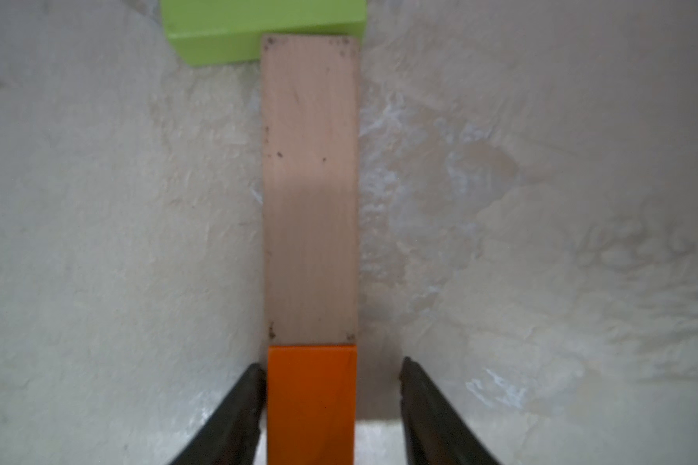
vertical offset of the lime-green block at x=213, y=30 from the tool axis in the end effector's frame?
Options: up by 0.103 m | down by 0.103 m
up by 0.103 m

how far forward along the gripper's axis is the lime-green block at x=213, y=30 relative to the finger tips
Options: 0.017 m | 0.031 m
0.031 m

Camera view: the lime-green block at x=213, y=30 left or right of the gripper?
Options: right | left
left

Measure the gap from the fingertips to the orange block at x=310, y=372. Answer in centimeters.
1.7 cm

